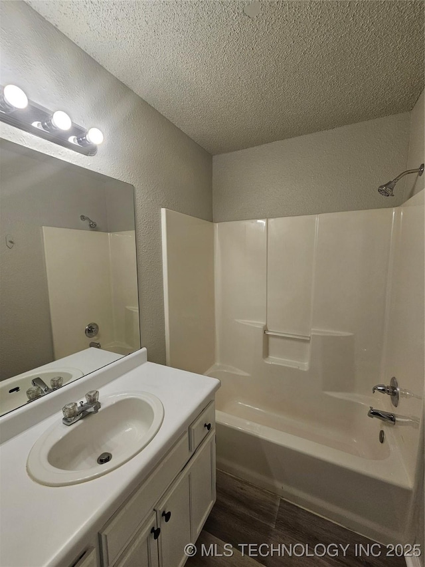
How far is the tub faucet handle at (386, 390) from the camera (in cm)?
134.7
